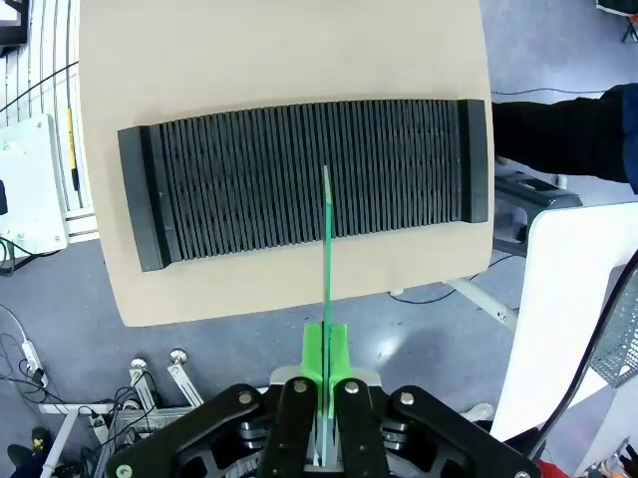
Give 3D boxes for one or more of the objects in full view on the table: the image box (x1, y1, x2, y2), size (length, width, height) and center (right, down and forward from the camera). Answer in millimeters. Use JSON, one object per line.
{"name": "black slotted rack", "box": [119, 100, 487, 271], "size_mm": [485, 182, 51], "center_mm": [1, -86, 453]}

